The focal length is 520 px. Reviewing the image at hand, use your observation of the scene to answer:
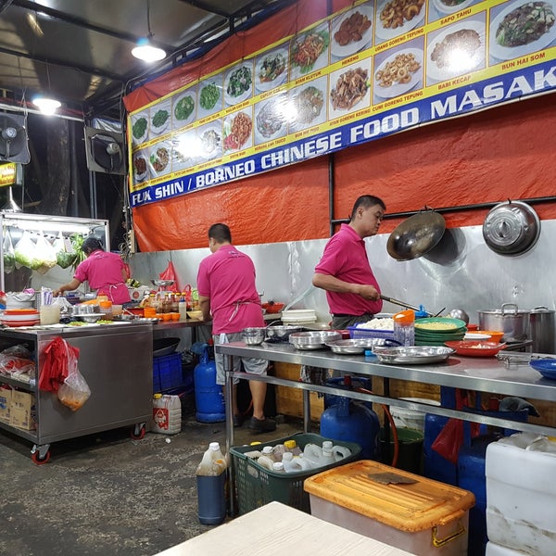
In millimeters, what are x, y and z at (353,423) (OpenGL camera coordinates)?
(419, -809, -2861)

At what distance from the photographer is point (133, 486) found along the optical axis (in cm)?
343

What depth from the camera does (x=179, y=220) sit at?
7.02 metres

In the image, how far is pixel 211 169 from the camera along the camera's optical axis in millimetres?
6332

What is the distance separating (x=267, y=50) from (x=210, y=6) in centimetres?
95

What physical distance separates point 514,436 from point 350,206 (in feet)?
10.7

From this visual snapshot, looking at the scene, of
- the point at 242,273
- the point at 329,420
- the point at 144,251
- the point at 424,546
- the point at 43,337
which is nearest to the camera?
the point at 424,546

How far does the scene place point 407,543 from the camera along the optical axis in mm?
1909

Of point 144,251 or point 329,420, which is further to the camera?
point 144,251

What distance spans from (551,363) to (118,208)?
8209 mm

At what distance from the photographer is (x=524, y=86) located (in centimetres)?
352

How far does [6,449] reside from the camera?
13.9ft

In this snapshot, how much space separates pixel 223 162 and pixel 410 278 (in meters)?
2.81

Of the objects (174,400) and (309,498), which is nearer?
(309,498)

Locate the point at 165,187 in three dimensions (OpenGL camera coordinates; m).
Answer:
(-1.54, 1.24, -7.06)

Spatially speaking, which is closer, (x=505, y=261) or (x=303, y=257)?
(x=505, y=261)

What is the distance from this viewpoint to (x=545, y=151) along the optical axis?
3699mm

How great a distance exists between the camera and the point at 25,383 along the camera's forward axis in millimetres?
4016

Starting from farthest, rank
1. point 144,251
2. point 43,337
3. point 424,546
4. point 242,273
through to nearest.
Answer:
point 144,251 > point 242,273 > point 43,337 > point 424,546

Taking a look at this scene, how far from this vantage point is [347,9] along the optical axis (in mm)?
4711

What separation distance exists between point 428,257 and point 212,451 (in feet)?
8.04

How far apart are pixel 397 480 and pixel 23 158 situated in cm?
658

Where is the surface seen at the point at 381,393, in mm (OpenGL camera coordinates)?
(843, -942, -4211)
